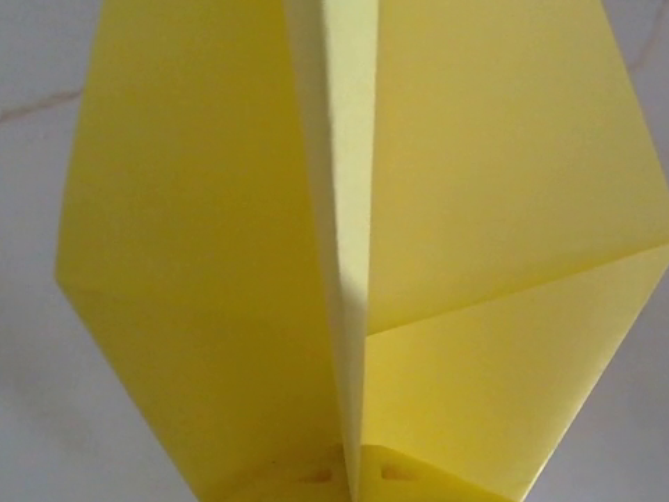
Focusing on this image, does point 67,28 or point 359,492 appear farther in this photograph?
point 67,28

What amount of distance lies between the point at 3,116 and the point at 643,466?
19.2 cm

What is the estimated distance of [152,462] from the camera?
0.132 m

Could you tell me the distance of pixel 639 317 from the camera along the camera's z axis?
0.503ft

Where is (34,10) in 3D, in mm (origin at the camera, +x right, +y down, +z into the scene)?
(-67, -54, 125)

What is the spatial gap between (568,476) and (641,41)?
0.124 m

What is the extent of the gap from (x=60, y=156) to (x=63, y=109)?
11mm

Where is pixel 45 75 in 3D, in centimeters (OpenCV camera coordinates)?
(-6.6, -4.0, 12.6)

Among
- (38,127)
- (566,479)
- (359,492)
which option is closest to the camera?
(359,492)

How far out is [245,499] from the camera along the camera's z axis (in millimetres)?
71

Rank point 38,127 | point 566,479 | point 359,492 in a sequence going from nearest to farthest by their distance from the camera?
point 359,492 < point 38,127 < point 566,479

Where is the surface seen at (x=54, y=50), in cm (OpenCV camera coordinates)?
(-6.3, -4.5, 12.6)

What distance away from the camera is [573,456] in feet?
0.494

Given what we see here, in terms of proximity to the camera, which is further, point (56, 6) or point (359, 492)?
point (56, 6)

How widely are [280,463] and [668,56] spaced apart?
15.0 cm

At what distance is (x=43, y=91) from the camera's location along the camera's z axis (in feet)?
0.414

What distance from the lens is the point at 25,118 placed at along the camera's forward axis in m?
0.126

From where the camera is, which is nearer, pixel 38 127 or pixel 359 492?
pixel 359 492

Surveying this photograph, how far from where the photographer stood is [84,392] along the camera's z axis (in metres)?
0.129

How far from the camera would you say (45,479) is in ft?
0.420

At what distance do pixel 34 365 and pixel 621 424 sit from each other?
0.156 m

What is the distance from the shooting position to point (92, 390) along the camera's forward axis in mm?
129

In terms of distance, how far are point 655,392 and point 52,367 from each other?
6.39 inches
